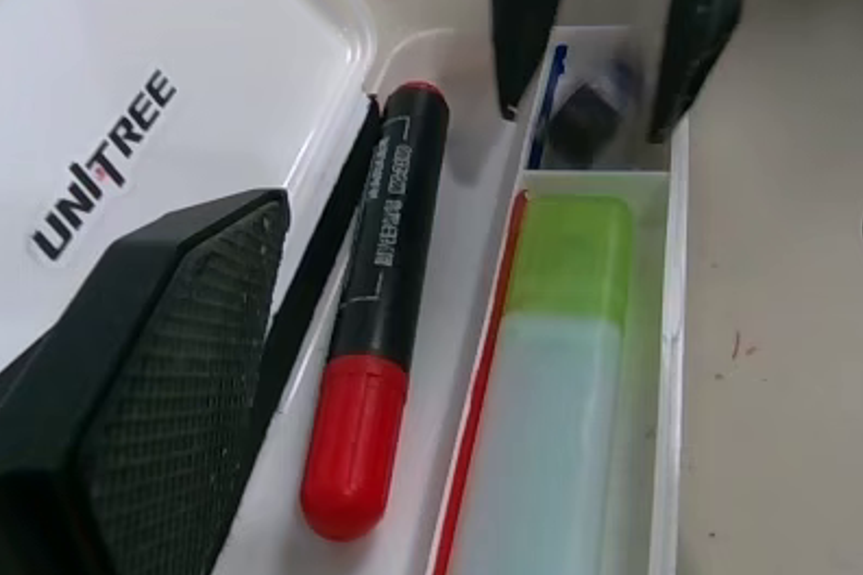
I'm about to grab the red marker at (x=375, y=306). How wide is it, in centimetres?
Around 1.6 cm, I'd say.
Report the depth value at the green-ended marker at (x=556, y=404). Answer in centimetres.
The camera is 16.9 cm from the green-ended marker at (x=556, y=404).
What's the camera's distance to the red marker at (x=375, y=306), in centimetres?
Approximately 17.4 cm.
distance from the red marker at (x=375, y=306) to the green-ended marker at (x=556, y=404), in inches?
~1.6 in
